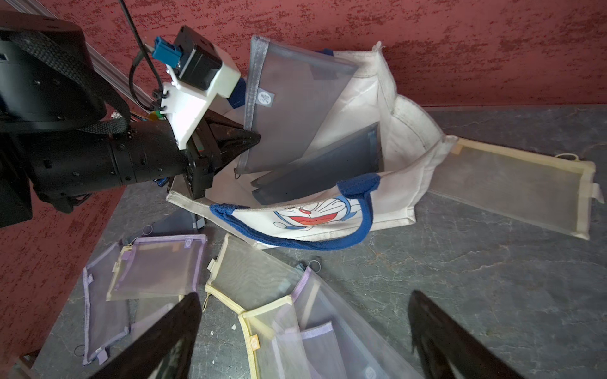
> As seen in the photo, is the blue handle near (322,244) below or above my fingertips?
above
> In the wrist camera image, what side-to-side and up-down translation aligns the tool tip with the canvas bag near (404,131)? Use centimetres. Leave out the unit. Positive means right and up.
+11.4, +3.3
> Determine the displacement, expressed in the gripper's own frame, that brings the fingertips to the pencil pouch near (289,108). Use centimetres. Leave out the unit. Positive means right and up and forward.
-1.5, +4.9, +22.1
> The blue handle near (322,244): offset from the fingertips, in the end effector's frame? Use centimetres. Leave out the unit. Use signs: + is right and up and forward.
+3.5, -14.6, +20.6
